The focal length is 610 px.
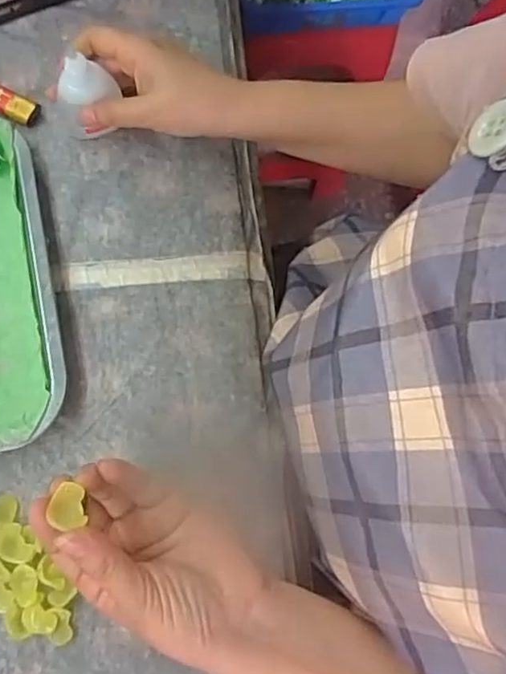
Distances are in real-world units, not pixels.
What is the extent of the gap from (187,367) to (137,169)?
154 mm

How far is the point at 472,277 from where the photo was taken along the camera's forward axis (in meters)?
0.247

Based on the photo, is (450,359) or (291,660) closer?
(450,359)

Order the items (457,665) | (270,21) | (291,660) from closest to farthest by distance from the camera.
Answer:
(457,665) < (291,660) < (270,21)

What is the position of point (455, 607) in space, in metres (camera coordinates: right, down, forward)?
(0.071, 0.099, 0.257)

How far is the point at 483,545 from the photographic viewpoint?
258 millimetres

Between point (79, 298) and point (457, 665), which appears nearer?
point (457, 665)

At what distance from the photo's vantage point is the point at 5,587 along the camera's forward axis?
1.169ft

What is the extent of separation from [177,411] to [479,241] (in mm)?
220

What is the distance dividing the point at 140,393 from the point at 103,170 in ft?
0.555

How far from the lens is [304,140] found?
420 mm

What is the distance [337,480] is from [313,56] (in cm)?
74.0

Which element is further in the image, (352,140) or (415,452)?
(352,140)

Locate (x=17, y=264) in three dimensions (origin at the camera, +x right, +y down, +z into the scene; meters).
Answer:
(-0.168, -0.053, 0.408)

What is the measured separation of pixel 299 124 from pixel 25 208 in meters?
0.195

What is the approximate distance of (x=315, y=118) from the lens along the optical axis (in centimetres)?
41.5

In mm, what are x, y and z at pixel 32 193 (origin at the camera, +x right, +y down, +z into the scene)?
(-155, -101, 400)

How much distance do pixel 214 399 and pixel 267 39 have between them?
2.055 ft

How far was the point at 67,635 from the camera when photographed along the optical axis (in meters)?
0.359

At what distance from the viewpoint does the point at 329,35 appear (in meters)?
0.855

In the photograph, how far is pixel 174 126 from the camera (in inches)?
15.69

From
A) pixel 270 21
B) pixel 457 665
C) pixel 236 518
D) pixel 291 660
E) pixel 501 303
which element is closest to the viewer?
pixel 501 303

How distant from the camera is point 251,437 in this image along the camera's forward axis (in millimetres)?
409
